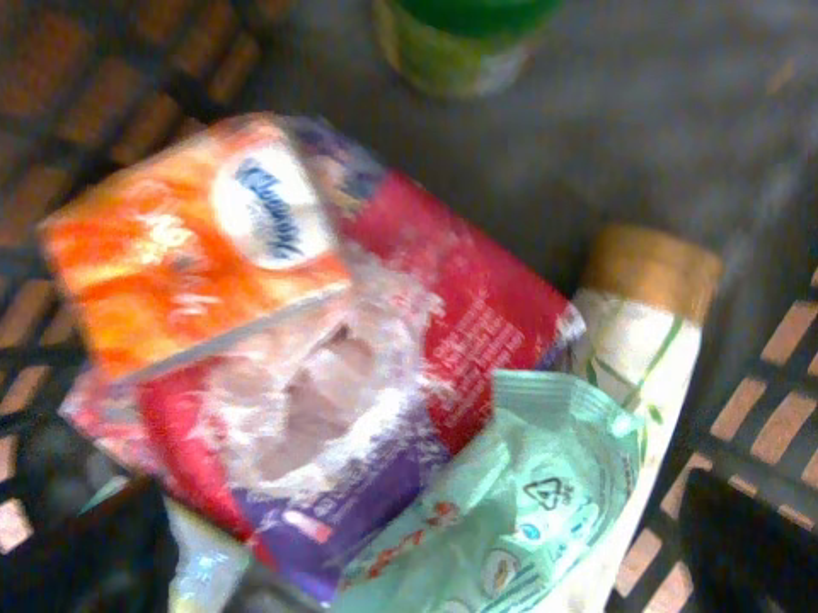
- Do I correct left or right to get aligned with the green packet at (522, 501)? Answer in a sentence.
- The lateral correction needed for the green packet at (522, 501) is to the right.
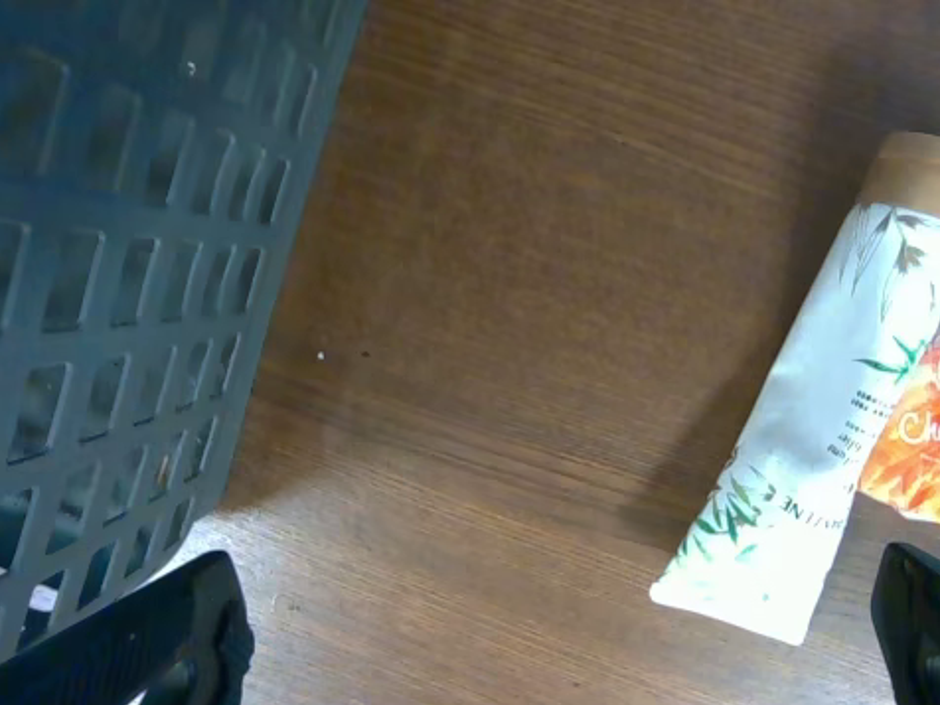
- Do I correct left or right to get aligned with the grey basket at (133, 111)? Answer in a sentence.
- The lateral correction needed for the grey basket at (133, 111) is to the left.
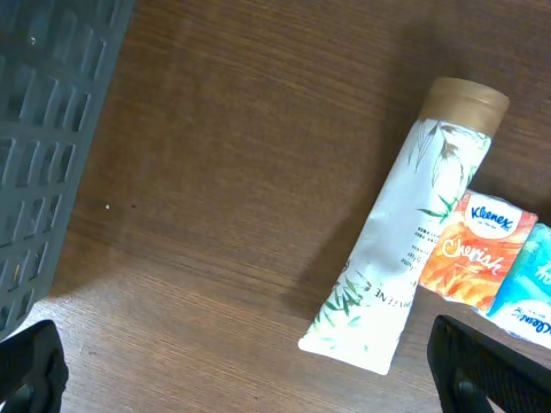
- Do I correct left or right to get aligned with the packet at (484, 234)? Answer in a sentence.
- The lateral correction needed for the packet at (484, 234) is to the right.
